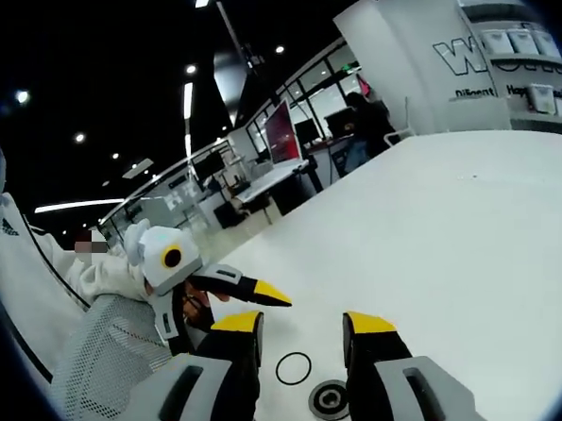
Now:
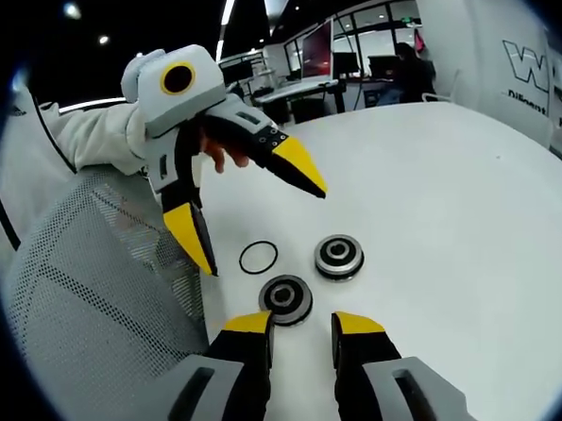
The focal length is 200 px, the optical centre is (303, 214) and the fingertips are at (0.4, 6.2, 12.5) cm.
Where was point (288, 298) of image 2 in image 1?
[336, 400]
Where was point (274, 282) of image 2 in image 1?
[318, 389]
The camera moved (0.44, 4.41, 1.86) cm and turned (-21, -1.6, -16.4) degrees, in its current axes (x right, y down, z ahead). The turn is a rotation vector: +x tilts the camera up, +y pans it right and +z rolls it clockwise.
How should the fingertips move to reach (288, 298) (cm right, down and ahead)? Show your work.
Match in image 1: (336, 400)
Lens distortion: too large to triangulate
Depth ~ 14.2 cm
Right of the camera ~ -1.2 cm
Down from the camera ~ 6.4 cm
Offset = (right, down, depth) - fingertips = (-1.2, 6.4, 14.2) - (0.4, 6.2, 12.5) = (-1.6, 0.2, 1.7) cm
If I closed now, would that point be between the fingertips? no
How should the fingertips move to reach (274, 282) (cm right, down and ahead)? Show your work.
Match in image 1: (318, 389)
Lens distortion: too large to triangulate
Depth ~ 15.6 cm
Right of the camera ~ -2.4 cm
Down from the camera ~ 5.6 cm
Offset = (right, down, depth) - fingertips = (-2.4, 5.6, 15.6) - (0.4, 6.2, 12.5) = (-2.8, -0.6, 3.1) cm
If I closed now, would that point be between the fingertips? no
